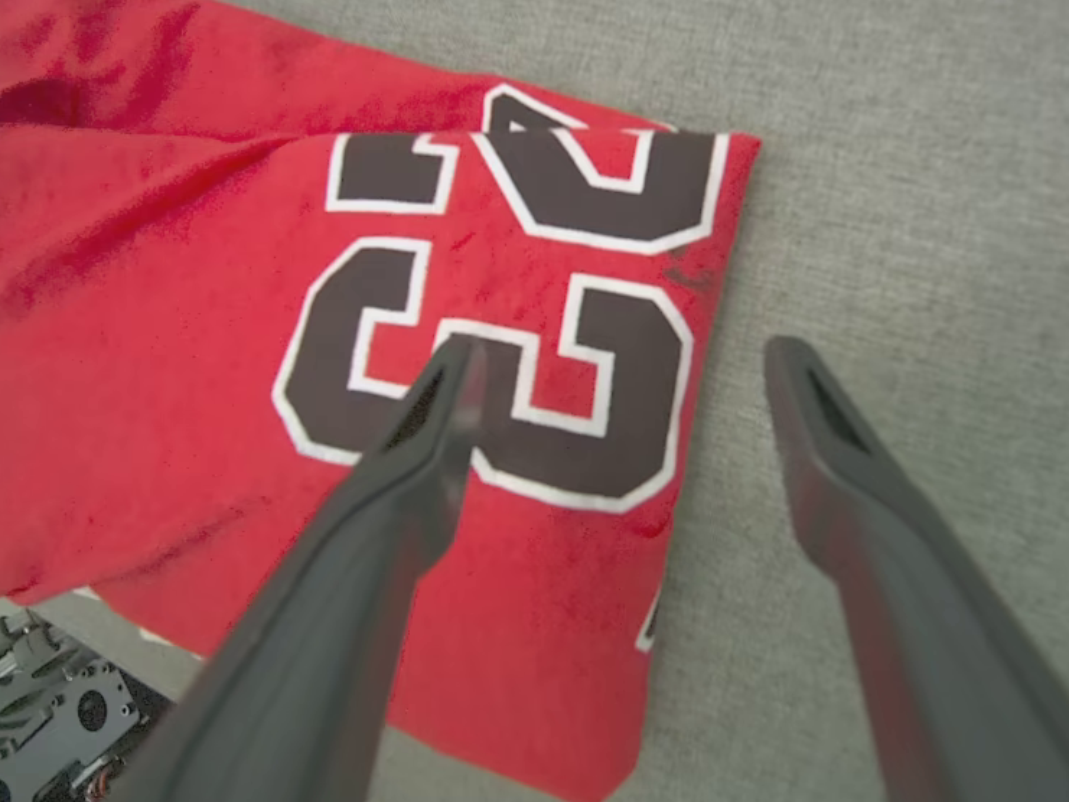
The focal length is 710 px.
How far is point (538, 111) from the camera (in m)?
0.160
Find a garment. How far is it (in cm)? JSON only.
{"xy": [169, 339], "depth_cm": 15.7}
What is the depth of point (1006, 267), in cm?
14.1
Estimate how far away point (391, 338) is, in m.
0.138
